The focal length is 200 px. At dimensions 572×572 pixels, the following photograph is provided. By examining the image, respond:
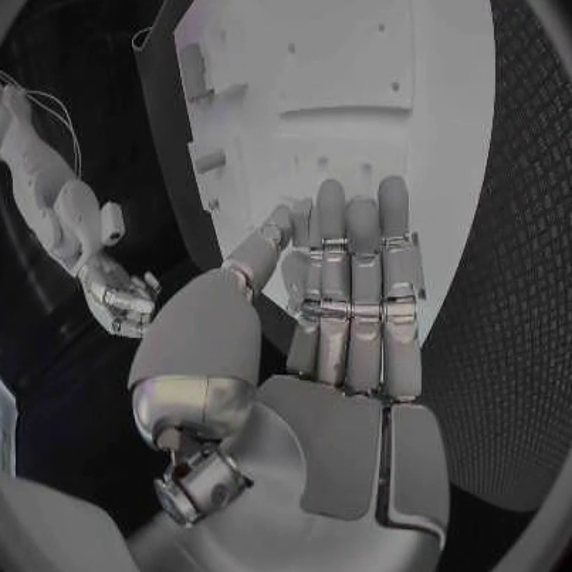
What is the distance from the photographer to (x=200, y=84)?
0.544ft

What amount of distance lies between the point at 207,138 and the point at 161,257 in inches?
41.87

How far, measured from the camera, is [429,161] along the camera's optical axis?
9.3 cm

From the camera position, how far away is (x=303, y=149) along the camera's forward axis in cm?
14.3

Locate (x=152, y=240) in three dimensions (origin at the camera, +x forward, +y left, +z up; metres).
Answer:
(0.921, 0.751, 0.193)

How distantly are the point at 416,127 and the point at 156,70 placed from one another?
0.504m

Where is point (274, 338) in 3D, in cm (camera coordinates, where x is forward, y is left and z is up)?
(40.1, 2.3, -8.8)

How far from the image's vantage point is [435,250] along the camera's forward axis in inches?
4.54

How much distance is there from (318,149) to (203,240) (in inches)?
15.73

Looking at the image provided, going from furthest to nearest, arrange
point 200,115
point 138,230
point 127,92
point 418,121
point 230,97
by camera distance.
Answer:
point 138,230 → point 127,92 → point 200,115 → point 230,97 → point 418,121

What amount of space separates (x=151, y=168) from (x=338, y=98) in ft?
3.094

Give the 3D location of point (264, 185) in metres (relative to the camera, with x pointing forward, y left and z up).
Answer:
(0.204, 0.024, 0.091)

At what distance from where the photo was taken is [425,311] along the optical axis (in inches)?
5.57

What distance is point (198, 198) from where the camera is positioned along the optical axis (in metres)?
0.372

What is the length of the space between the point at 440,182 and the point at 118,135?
1.004 meters

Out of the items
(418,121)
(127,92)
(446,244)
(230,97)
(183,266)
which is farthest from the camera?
(183,266)

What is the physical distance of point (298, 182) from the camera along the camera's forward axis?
164mm

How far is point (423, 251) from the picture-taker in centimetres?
12.4

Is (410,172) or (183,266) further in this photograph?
(183,266)

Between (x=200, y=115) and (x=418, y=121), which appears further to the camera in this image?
(x=200, y=115)

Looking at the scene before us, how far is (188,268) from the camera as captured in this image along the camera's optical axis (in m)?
1.200

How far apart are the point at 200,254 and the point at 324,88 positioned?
19.88 inches
